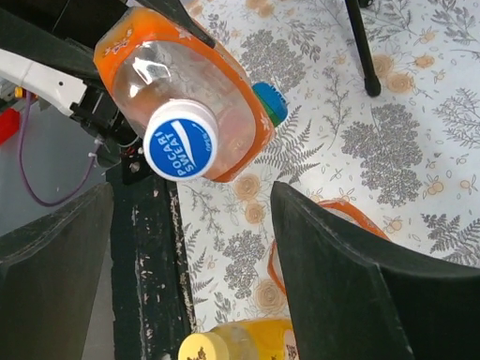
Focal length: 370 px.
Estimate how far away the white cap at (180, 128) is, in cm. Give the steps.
Actual size ≈ 3.2 cm
Edge pixels: (180, 99), (180, 180)
Apparent size = 180 - 99 = 81 px
Depth = focal length · actual size / apparent size = 370 · 3.2 / 81 = 14.6 cm
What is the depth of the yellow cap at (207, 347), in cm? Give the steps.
Actual size ≈ 3.1 cm
Edge pixels: (180, 347), (227, 347)
Apparent size = 227 - 180 = 47 px
Depth = focal length · actual size / apparent size = 370 · 3.1 / 47 = 24.4 cm
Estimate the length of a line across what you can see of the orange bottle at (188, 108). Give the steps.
Actual size ≈ 10.8 cm
Edge pixels: (102, 39), (252, 160)
Apparent size = √((252 - 102)² + (160 - 39)²) = 193 px
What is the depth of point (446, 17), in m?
0.467
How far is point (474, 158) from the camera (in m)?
0.385
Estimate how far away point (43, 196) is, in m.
0.784
